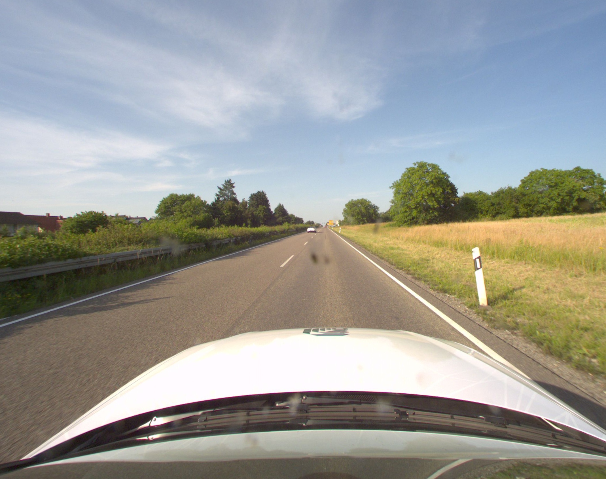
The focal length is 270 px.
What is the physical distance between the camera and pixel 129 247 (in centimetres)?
1015

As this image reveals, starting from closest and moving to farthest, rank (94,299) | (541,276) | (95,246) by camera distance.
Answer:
(94,299) → (541,276) → (95,246)

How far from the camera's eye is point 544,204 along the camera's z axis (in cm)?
4965

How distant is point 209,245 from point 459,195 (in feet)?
154

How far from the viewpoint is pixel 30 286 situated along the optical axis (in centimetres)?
667

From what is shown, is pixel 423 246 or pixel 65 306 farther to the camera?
pixel 423 246

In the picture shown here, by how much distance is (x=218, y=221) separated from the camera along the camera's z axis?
6942 cm

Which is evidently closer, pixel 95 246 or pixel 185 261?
pixel 95 246

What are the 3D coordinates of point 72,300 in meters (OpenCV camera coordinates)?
(-4.99, 1.29, 6.45)

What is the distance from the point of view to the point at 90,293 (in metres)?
7.23

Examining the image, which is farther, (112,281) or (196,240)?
(196,240)

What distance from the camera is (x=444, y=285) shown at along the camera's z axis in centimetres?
648

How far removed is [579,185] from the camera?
156 feet

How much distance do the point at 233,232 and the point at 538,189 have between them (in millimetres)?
59813

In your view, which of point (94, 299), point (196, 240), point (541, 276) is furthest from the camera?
point (196, 240)

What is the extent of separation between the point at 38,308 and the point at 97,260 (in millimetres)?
2653

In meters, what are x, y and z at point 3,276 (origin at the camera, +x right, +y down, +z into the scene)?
(-6.09, 0.71, 6.12)

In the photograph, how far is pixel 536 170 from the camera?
54.1 meters

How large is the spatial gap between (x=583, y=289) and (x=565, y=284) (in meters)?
0.52

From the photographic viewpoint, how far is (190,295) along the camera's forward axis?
21.0ft

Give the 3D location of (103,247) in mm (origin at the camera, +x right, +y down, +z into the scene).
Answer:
(-7250, 257, 10652)

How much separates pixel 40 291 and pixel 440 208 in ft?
175

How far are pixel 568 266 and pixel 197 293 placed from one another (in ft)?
32.7
